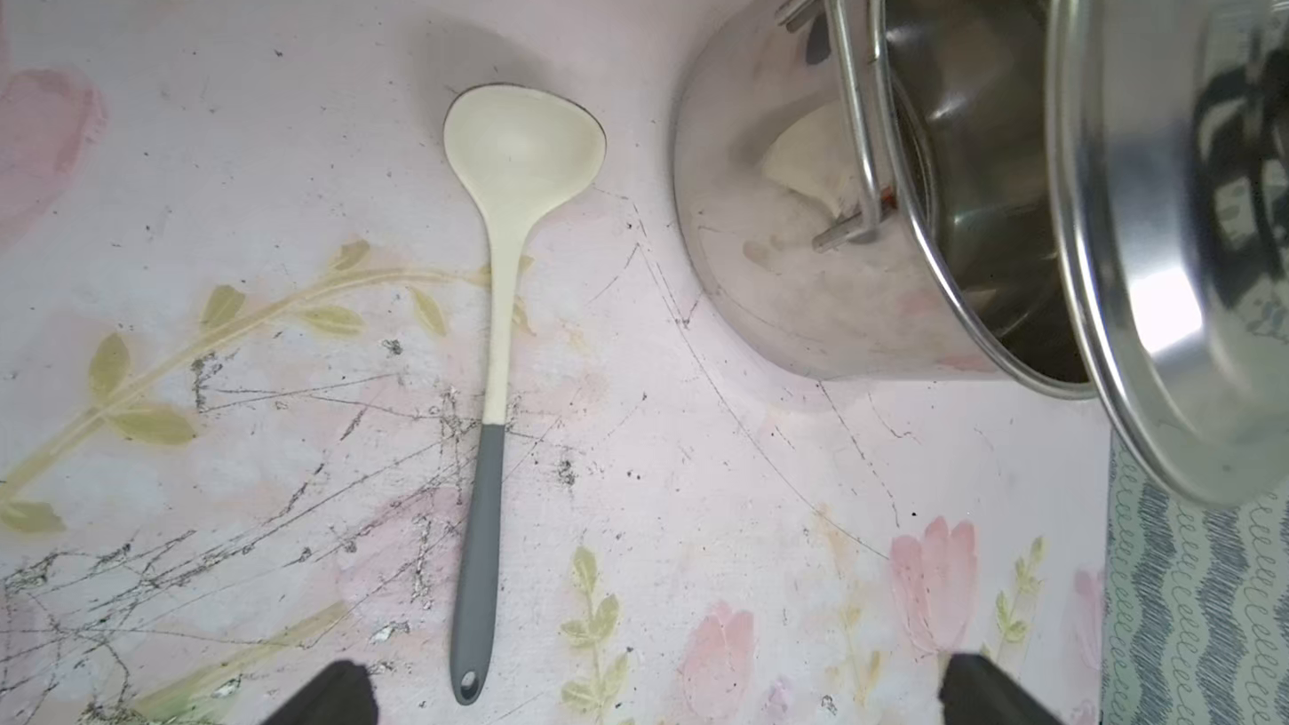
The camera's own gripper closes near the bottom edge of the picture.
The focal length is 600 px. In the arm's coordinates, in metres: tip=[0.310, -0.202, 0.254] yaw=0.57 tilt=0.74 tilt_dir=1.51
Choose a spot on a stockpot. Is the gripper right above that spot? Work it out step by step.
Stockpot: pixel (764, 294)
Going straight down, the gripper lands at: (436, 506)
Error right in the picture: about 0.156 m
Error up in the picture: about 0.103 m
Picture right, in the arm's axes = (cos(yaw), sin(yaw)) = (cos(0.57), sin(0.57)) = (0.842, 0.540)
Picture up, in the arm's axes = (-sin(yaw), cos(yaw)) = (-0.540, 0.842)
Move = error right * picture right + error up * picture up = 0.156 * (0.842, 0.540) + 0.103 * (-0.540, 0.842) = (0.076, 0.171) m
Goal = tip + move = (0.310, -0.202) + (0.076, 0.171) = (0.386, -0.031) m
Length of the move = sqrt(0.076^2 + 0.171^2) = 0.187 m
Lined up (within 0.02 m)? 0.187 >= 0.02, so no
